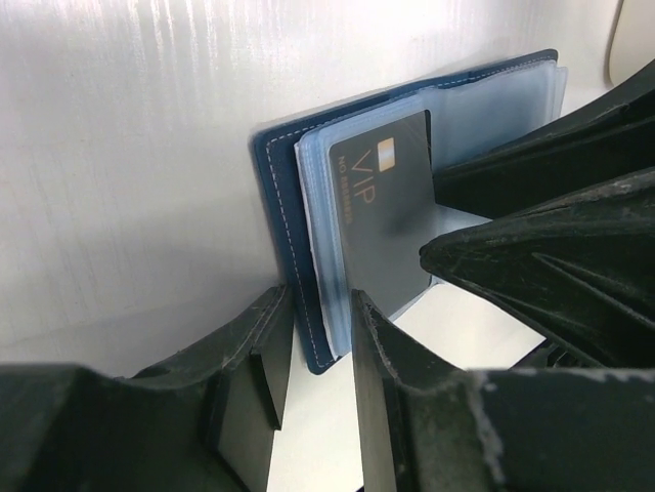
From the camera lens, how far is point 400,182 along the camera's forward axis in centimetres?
16.1

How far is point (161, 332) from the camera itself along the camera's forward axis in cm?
12.5

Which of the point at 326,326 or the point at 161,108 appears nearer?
the point at 161,108

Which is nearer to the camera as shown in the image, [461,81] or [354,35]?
[354,35]

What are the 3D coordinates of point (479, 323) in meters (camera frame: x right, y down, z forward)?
(0.100, 0.050, 0.271)

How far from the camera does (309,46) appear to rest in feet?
0.412

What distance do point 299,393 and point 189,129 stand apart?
0.119 m

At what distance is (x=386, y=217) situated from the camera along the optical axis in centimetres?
16.1

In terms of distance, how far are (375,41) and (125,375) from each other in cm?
13.9

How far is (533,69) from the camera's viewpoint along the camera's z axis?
0.602 ft

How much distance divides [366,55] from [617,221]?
96mm

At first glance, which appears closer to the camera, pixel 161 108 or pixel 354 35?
pixel 161 108

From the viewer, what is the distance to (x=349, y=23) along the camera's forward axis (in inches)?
5.19

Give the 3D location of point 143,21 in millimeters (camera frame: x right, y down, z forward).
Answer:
(-46, -55, 96)

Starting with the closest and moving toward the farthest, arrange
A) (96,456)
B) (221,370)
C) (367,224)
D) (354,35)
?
(96,456) < (221,370) < (354,35) < (367,224)

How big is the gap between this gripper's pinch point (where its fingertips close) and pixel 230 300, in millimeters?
32

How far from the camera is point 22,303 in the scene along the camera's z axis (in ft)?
0.324

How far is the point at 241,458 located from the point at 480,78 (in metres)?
0.174

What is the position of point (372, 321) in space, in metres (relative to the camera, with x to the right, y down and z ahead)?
(0.010, 0.019, 0.105)

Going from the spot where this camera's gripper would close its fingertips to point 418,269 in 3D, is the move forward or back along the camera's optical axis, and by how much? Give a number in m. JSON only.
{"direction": "forward", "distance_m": 0.037}

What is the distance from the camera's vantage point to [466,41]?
0.171m

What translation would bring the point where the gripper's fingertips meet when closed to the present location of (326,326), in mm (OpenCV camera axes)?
(3, 14, 12)

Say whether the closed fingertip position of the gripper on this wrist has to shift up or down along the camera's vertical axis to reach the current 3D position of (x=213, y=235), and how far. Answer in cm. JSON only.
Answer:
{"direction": "up", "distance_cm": 2.1}

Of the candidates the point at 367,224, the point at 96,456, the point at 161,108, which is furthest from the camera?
the point at 367,224

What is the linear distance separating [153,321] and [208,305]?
0.018 m

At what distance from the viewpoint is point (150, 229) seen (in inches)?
4.45

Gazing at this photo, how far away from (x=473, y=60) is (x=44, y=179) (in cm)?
17.1
